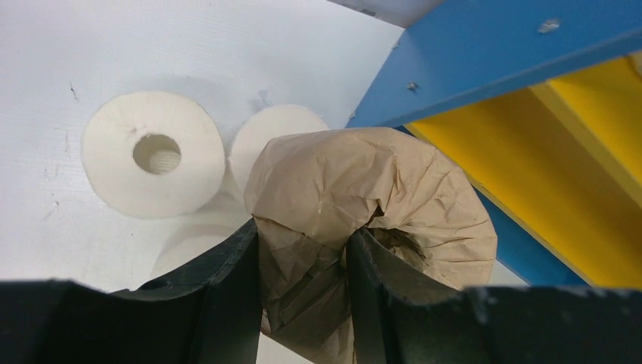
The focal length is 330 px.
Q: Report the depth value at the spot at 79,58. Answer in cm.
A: Estimated at 33.6 cm.
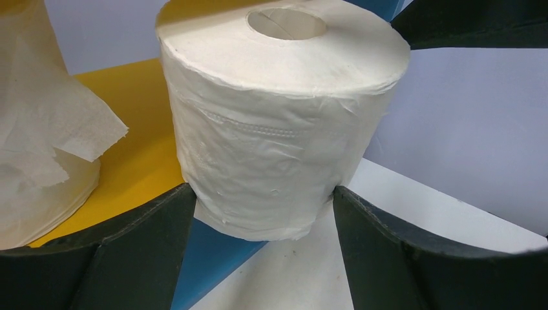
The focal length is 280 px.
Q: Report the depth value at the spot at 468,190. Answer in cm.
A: Estimated at 44.7 cm.
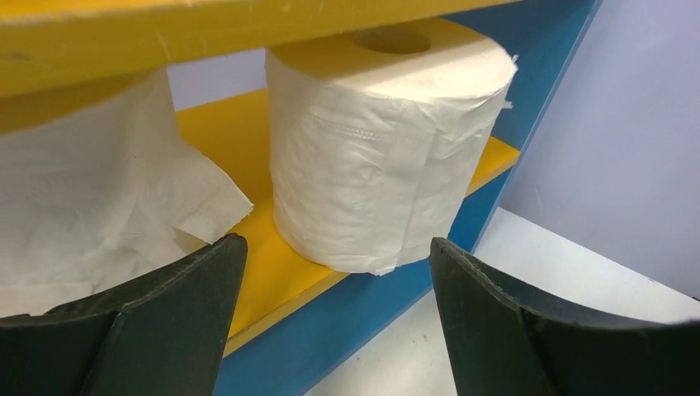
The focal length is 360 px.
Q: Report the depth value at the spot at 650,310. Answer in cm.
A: Estimated at 35.7 cm.
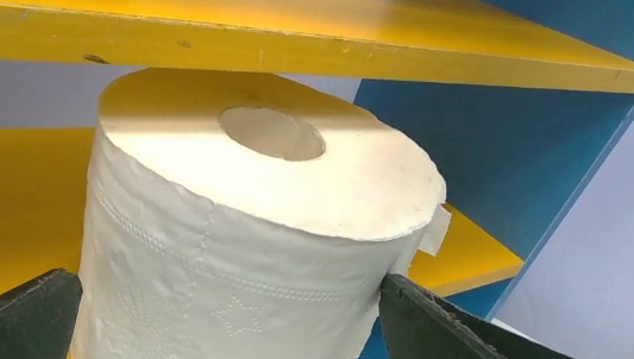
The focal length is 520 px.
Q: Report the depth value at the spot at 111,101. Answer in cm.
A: Estimated at 14.3 cm.
